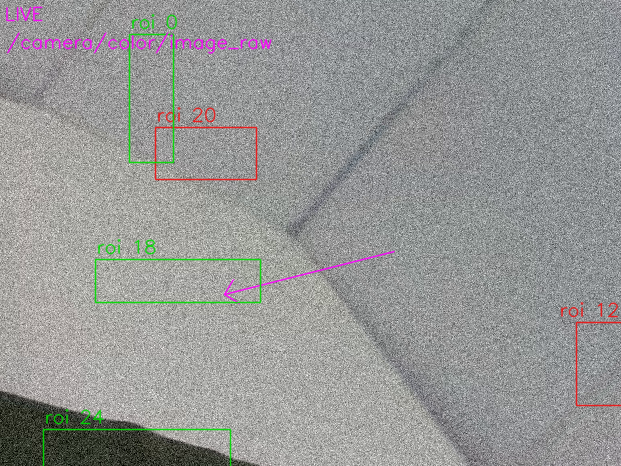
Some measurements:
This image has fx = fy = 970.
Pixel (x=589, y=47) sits 102.5 centimetres from the camera.
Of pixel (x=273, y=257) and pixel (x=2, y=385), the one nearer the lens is pixel (x=2, y=385).
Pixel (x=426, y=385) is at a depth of 103.4 centimetres.
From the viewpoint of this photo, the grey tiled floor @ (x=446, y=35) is 110.6 centimetres away.
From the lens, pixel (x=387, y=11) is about 104.7 centimetres away.
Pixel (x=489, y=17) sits 110.0 centimetres from the camera.
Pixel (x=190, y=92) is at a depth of 98.4 centimetres.
